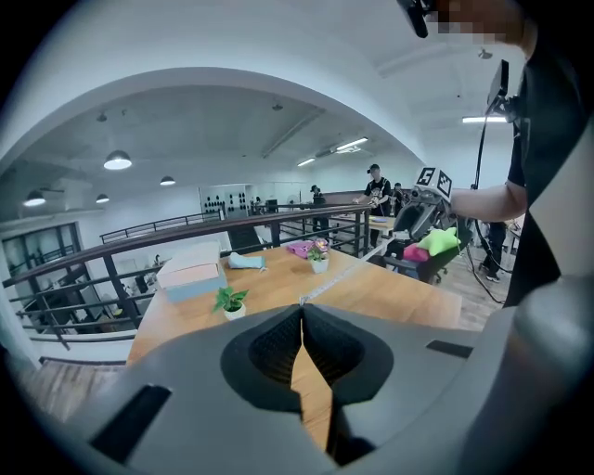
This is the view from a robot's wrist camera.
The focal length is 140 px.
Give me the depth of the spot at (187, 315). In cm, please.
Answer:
35.4
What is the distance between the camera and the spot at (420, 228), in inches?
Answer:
10.3
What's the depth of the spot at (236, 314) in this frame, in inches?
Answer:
13.7
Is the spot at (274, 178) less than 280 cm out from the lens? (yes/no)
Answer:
No.
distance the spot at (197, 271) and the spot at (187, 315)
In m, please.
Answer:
0.164
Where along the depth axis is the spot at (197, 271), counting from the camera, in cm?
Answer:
45.1
